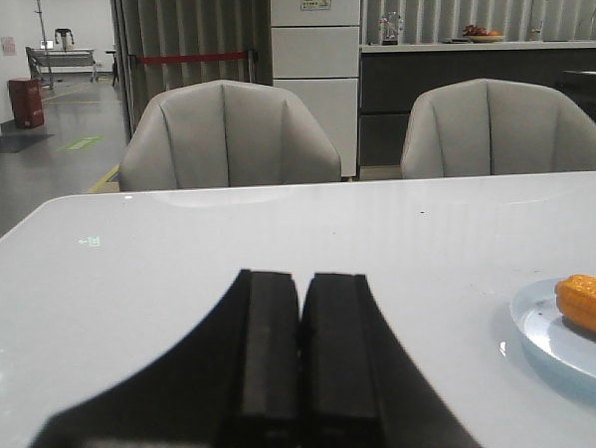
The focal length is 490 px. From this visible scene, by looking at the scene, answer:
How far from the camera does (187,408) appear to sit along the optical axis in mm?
70

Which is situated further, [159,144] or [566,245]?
[159,144]

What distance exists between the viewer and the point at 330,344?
0.09 meters

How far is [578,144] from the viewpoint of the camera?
1.06 meters

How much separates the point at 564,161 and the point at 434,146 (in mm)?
288

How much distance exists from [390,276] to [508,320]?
136 millimetres

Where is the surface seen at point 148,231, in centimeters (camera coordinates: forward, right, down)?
(72.1, -21.8, 1.1)

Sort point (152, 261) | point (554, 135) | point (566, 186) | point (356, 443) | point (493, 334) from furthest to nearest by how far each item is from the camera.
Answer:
point (554, 135)
point (566, 186)
point (152, 261)
point (493, 334)
point (356, 443)

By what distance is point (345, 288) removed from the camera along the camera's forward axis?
4.23 inches

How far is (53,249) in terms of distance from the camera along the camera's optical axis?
2.190ft

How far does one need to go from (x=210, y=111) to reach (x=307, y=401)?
1156mm

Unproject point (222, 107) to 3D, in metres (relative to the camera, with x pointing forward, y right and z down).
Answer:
(1.188, -0.186, -0.287)

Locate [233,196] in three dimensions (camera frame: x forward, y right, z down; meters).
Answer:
(0.868, -0.115, -0.049)

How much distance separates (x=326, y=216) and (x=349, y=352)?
2.217 feet

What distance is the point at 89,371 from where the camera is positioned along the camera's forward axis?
0.42 meters

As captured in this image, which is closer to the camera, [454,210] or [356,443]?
[356,443]

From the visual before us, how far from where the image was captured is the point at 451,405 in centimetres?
37.6

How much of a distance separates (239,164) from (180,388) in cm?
113.8

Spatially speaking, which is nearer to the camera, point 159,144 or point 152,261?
point 152,261

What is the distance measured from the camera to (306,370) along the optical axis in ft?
0.28

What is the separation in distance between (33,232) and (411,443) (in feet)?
2.54

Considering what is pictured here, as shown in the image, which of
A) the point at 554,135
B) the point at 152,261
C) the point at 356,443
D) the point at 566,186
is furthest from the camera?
the point at 554,135

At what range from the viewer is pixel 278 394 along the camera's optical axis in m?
0.08
